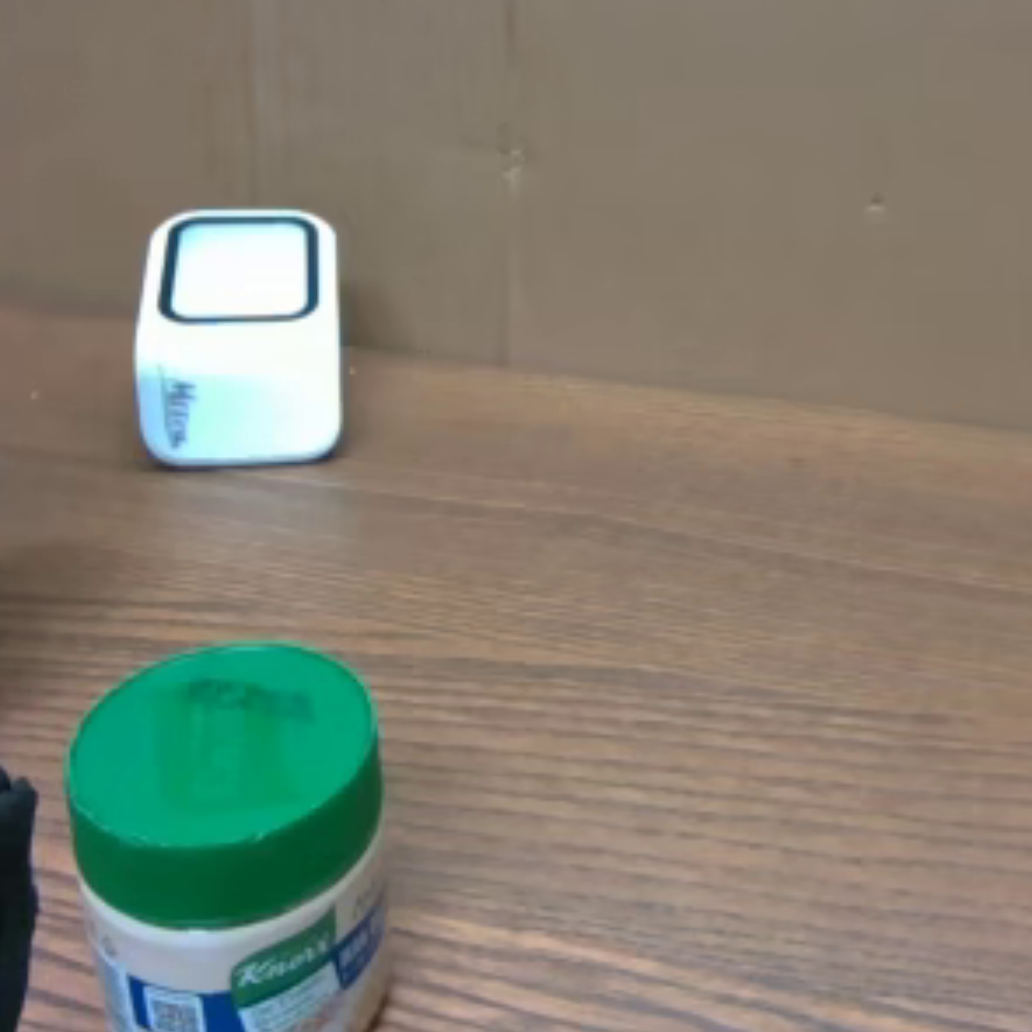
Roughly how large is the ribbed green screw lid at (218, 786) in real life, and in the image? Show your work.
Real size: about 6.1 cm
Opposite edges: (71, 801), (378, 771)
Size in the image = sqrt((378 - 71)^2 + (801 - 771)^2) = 308 px
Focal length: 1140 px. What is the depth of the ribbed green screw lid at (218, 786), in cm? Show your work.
Depth = focal length * real size / size in the image = 1140 * 6.1 / 308 = 22.6 cm
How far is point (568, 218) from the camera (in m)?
0.620
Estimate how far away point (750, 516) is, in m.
0.521
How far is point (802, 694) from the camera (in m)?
0.407
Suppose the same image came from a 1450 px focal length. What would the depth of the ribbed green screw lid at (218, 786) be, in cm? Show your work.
Depth = focal length * real size / size in the image = 1450 * 6.1 / 308 = 28.7 cm
